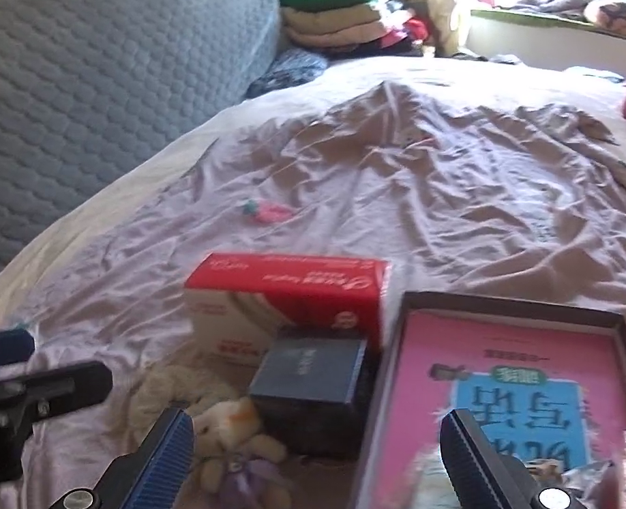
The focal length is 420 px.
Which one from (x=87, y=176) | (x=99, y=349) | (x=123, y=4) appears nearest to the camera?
(x=99, y=349)

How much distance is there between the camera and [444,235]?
52.0 centimetres

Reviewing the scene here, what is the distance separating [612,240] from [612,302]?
129 millimetres

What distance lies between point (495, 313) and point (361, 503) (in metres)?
0.219

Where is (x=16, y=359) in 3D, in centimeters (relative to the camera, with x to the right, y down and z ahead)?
(-16.0, 5.1, 18.0)

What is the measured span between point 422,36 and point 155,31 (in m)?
1.644

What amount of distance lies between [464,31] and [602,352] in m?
2.543

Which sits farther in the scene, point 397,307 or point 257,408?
point 397,307

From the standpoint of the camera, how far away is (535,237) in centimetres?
49.3

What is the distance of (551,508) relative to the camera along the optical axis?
0.213 feet

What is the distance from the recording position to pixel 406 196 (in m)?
0.594

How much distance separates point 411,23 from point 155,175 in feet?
6.264

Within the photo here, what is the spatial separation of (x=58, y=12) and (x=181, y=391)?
2.831 feet

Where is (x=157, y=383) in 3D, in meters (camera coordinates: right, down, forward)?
(-0.142, 0.115, 0.352)

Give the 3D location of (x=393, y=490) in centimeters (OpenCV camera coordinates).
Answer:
(5.5, 16.0, 25.2)

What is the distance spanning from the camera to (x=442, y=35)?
2.266 m

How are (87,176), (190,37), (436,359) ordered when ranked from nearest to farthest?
(436,359) → (87,176) → (190,37)

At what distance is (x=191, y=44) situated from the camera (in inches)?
44.50

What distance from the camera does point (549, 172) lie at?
63.5cm

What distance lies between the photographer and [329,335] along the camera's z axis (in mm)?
318

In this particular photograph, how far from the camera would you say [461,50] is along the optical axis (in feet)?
7.431

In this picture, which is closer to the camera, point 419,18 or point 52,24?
point 52,24

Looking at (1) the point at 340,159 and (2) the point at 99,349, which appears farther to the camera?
(1) the point at 340,159
